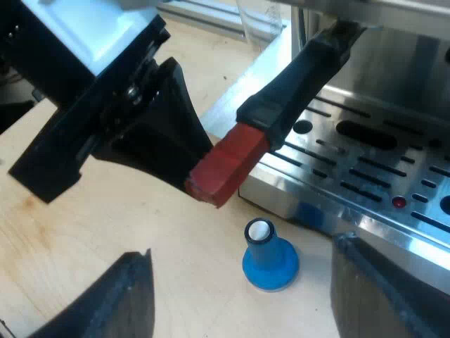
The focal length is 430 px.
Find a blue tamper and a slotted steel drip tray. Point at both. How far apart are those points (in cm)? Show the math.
Blue tamper: at (269, 257), depth ~ 35.4 cm
Slotted steel drip tray: at (365, 155), depth ~ 37.8 cm
Difference across the image ~ 12.1 cm
Depth difference = 37.8 - 35.4 = 2.4 cm
Straight-line distance = sqrt(difference across the image**2 + depth difference**2) = sqrt(12.1**2 + 2.4**2) = 12.3 cm
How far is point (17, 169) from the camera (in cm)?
16.5
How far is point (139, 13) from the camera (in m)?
0.205
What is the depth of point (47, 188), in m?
0.170
